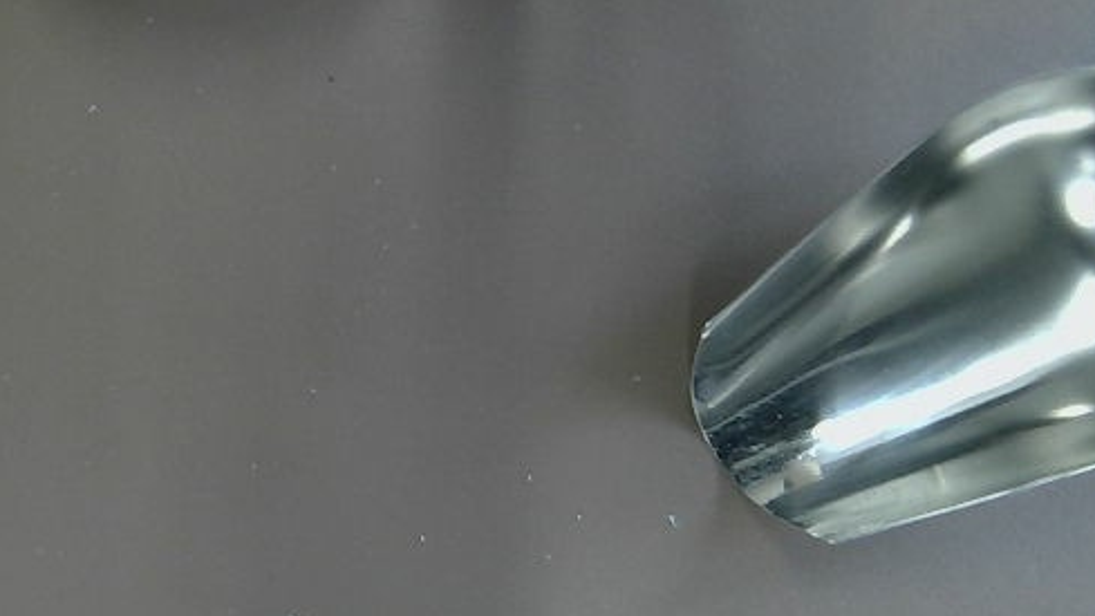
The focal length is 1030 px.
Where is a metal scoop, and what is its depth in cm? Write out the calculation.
Location: (937, 379)
Edges: (902, 160), (1001, 493)
Apparent size = √((1001 − 902)² + (493 − 160)²) = 347 px
Real size ≈ 9.4 cm
Depth = focal length × real size ÷ apparent size = 1030 × 9.4 ÷ 347 = 27.9 cm
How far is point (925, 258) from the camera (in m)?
0.28
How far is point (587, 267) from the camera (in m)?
0.31
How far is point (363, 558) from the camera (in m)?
0.32
